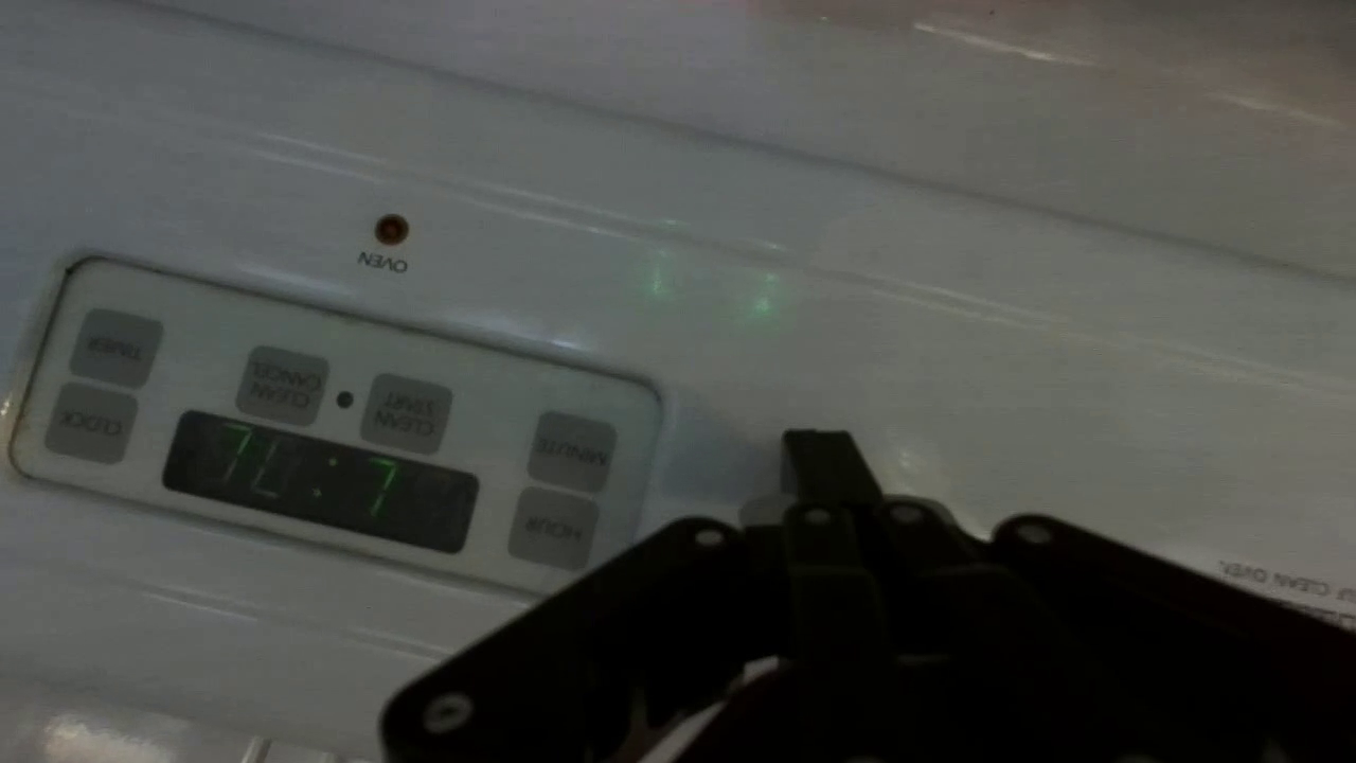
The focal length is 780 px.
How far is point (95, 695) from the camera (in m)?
0.174
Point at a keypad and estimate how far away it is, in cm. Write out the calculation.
Pixel: (346, 365)
Opposite edges: (35, 360), (643, 498)
Size in the image = sqrt((643 - 35)^2 + (498 - 360)^2) = 623 px
Actual size: about 14.4 cm
Depth = focal length * actual size / size in the image = 780 * 14.4 / 623 = 18.0 cm
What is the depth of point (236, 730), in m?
0.174
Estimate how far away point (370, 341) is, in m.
0.183
